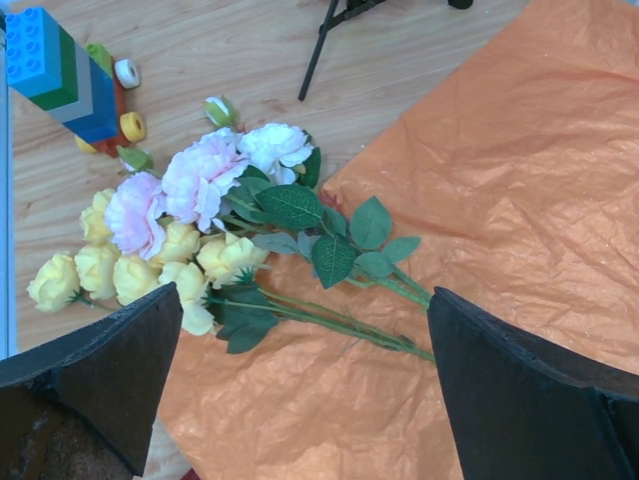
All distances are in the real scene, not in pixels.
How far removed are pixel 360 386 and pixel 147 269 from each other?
0.637ft

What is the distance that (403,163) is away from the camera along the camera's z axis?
38.9cm

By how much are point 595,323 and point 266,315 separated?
0.832 feet

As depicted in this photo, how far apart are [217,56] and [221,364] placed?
31.1 cm

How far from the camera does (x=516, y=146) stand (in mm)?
373

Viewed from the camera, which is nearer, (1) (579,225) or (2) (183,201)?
(2) (183,201)

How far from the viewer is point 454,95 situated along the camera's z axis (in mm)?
401

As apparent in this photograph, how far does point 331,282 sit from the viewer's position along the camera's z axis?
291 mm

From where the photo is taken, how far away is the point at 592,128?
35.6cm

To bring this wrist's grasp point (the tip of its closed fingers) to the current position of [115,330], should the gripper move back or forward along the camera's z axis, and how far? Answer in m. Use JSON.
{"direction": "back", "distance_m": 0.051}

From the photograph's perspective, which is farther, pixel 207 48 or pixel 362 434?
pixel 207 48

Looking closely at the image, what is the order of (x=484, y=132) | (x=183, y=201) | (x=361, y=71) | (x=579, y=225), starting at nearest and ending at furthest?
(x=183, y=201)
(x=579, y=225)
(x=484, y=132)
(x=361, y=71)

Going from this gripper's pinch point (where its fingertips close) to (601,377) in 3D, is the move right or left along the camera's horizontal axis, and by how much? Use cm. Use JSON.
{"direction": "right", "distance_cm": 5.6}

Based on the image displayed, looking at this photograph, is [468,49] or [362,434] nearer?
[362,434]

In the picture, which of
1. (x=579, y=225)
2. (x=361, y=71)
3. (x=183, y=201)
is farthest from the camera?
(x=361, y=71)

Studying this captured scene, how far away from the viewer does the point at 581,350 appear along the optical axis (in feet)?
1.077

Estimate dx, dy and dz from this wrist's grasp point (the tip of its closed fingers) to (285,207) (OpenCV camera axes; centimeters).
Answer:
(-2.1, -4.3, 17.4)

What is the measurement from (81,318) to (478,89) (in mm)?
424

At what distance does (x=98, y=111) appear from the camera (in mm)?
382

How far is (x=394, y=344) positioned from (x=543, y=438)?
0.268m

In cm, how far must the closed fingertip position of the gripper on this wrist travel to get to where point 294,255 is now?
22.9

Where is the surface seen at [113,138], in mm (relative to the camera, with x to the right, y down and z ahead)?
(-199, -98, 410)

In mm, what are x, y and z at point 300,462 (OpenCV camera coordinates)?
(-15, 173, 332)

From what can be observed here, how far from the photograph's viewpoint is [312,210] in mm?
322

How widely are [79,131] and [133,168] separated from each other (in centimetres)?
7.0

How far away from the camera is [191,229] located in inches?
13.31

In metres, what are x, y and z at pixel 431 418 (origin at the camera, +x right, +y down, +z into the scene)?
(0.086, 0.137, 0.332)
